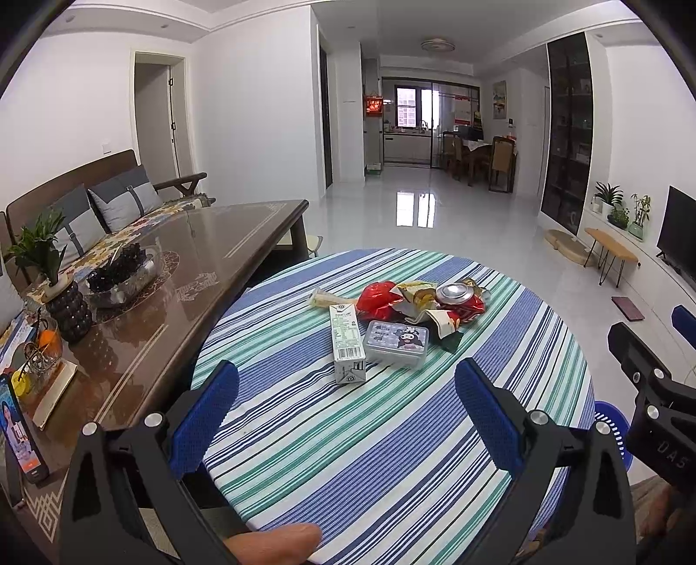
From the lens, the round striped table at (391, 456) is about 25.9cm away.
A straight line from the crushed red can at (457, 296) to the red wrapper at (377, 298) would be 13.6cm long.
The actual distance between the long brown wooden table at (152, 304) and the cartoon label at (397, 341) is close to 50.0cm.
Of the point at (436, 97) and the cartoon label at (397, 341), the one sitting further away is the point at (436, 97).
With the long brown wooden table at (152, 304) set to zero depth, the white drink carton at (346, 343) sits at -9.8cm.
